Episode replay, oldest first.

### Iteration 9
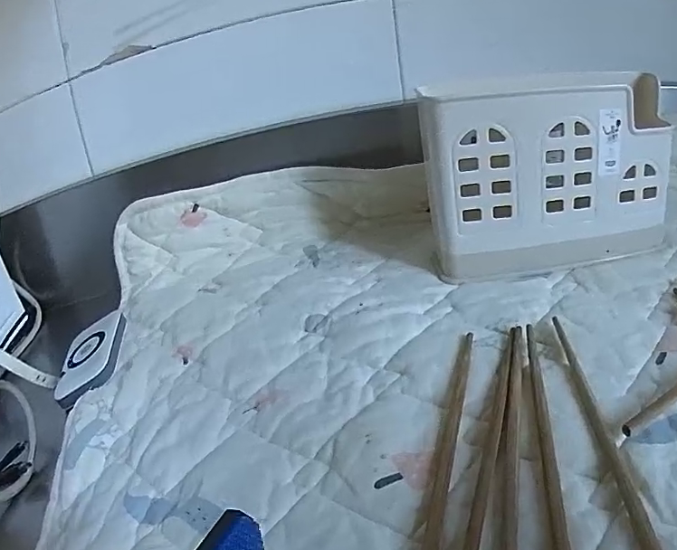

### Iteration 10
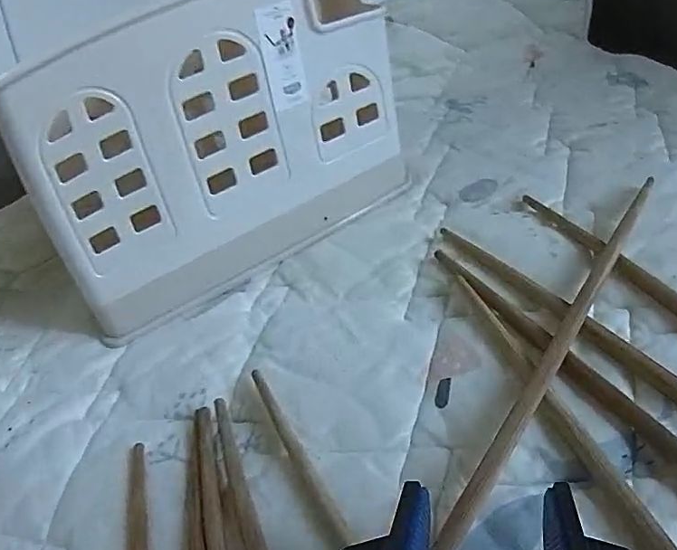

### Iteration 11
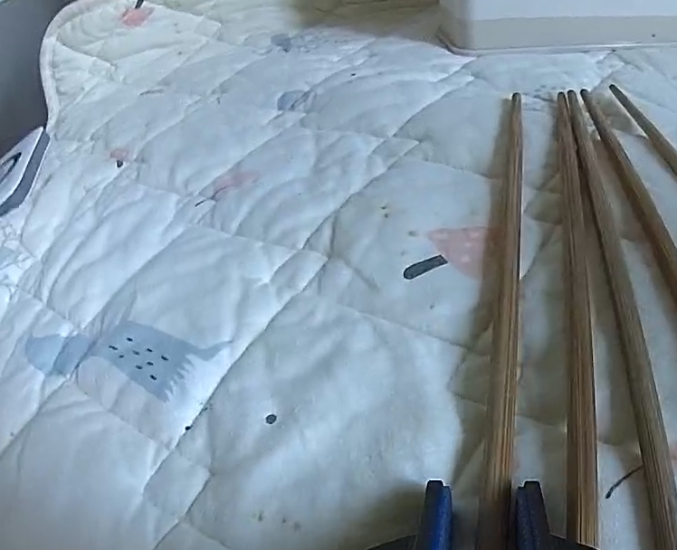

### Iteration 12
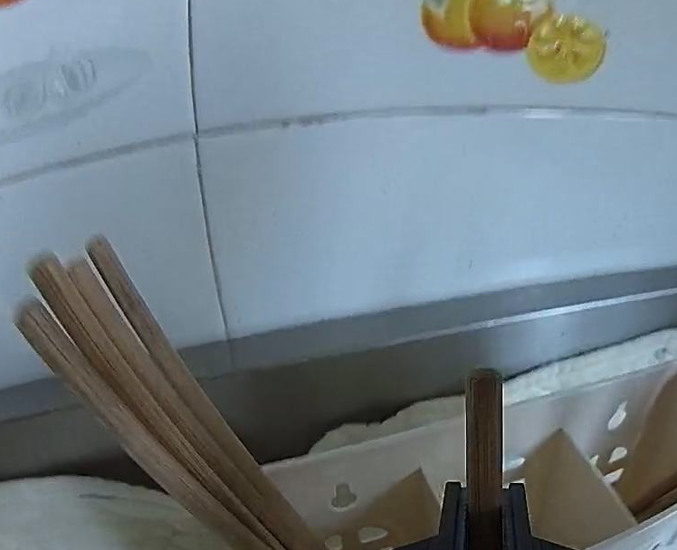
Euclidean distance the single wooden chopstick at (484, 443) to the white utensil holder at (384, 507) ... 0.104 m.
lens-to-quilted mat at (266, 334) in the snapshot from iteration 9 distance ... 0.405 m.
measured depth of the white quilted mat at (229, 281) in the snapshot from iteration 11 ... 0.192 m.
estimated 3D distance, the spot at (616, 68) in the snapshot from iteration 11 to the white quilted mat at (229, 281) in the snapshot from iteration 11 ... 0.242 m.
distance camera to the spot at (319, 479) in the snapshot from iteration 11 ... 0.130 m.
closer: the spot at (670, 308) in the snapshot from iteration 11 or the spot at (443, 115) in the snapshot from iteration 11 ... The spot at (670, 308) in the snapshot from iteration 11.
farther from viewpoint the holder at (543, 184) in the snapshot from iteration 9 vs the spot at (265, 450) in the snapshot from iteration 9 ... The holder at (543, 184) in the snapshot from iteration 9.
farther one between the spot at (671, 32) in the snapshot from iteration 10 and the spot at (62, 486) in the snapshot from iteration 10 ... The spot at (671, 32) in the snapshot from iteration 10.
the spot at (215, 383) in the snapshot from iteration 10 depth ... 0.227 m.
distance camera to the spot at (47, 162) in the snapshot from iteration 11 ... 0.322 m.
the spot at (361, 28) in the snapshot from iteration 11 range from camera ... 0.379 m.
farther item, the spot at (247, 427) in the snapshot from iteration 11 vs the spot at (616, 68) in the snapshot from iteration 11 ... The spot at (616, 68) in the snapshot from iteration 11.
